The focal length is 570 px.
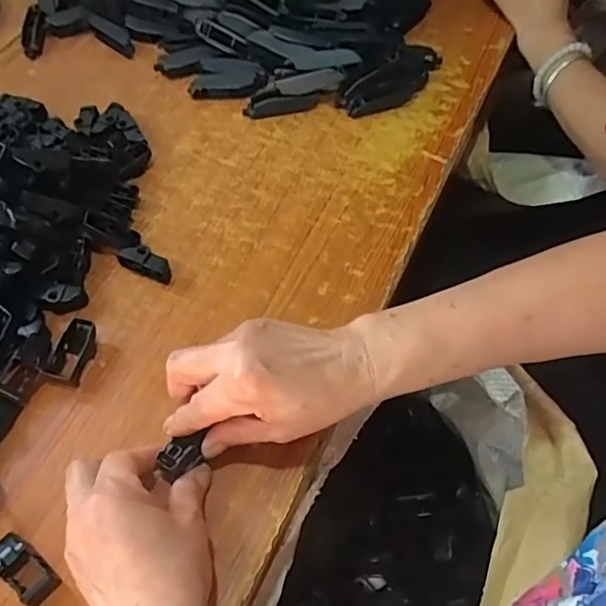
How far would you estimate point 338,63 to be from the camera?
592 mm

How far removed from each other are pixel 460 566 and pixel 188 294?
0.327 m

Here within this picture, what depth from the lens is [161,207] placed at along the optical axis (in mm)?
533

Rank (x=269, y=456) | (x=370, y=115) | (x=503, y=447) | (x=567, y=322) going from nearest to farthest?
(x=567, y=322)
(x=269, y=456)
(x=503, y=447)
(x=370, y=115)

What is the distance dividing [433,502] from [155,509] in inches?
12.16

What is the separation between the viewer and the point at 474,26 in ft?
2.190

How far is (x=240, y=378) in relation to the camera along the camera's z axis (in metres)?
0.328

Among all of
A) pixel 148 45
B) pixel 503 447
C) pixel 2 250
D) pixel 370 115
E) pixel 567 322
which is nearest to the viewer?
pixel 567 322

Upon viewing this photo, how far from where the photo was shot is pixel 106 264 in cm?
49.7

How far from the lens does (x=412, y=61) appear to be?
61.0cm

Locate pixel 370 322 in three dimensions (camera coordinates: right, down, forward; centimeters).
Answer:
(4.3, 1.5, 36.4)

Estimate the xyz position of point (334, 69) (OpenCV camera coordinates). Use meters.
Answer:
(0.032, -0.225, 0.590)

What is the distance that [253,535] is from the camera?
0.368 meters

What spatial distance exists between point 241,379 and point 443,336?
0.125 m

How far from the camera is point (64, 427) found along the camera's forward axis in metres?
0.412

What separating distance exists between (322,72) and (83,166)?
0.248m

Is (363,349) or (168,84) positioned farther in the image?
(168,84)

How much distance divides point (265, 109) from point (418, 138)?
0.508 ft

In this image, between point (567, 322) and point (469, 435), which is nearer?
point (567, 322)

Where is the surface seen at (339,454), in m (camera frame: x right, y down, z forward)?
(0.030, 0.121, 0.437)

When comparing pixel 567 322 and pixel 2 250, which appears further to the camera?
pixel 2 250

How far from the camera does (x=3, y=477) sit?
393 mm

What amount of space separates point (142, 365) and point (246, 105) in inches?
11.84
